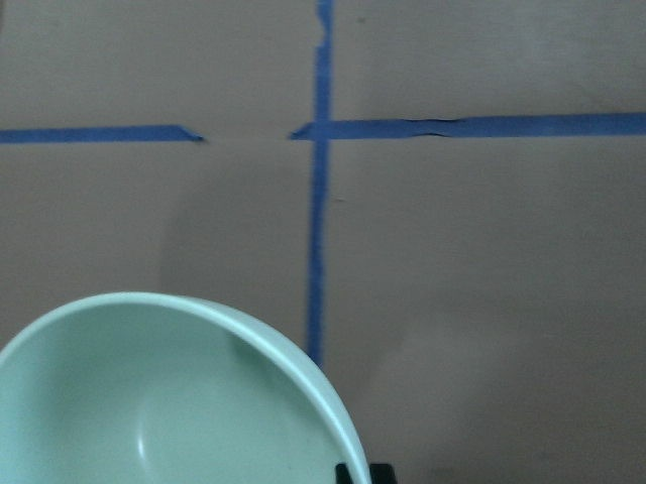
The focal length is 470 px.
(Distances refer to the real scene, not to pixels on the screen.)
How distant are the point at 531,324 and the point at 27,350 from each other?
213mm

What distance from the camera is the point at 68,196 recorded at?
0.312m

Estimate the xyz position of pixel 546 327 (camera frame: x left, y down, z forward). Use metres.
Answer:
(-0.104, 0.041, 0.218)

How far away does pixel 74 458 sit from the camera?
0.610 feet

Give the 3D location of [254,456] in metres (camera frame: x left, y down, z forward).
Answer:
(0.028, 0.086, 0.186)

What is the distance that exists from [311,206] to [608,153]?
0.144 meters

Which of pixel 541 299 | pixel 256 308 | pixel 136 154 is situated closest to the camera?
pixel 541 299

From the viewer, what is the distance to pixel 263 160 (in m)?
0.265

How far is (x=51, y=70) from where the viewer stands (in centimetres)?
31.8

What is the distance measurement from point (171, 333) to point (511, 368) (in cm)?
15.6

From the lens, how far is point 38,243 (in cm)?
32.1

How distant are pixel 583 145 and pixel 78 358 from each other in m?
0.233

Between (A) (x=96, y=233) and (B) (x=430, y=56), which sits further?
(A) (x=96, y=233)

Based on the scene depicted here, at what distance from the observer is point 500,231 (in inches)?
8.84

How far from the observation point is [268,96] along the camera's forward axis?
0.264 metres

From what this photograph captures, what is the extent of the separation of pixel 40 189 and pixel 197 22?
0.158 meters

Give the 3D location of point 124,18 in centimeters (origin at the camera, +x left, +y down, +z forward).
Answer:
(12.8, -14.2, 29.8)

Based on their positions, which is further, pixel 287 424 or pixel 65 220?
pixel 65 220

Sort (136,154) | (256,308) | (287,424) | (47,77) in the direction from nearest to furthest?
(287,424), (256,308), (136,154), (47,77)

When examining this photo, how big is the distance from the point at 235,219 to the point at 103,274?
0.103 m

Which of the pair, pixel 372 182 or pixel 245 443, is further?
pixel 372 182

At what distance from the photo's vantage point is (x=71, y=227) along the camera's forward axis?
31.2 centimetres

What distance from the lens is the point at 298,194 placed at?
258 millimetres
